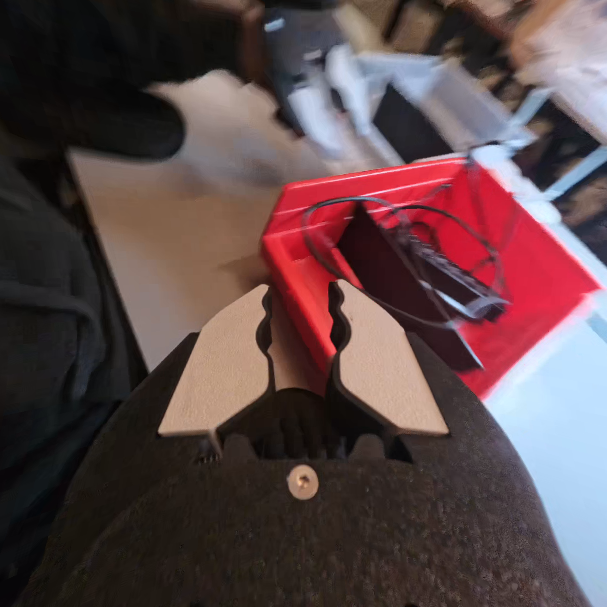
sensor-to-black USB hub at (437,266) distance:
30.4 cm.
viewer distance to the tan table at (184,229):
28.4 cm.
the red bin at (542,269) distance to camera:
29.6 cm.
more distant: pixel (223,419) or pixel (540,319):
Pixel (540,319).
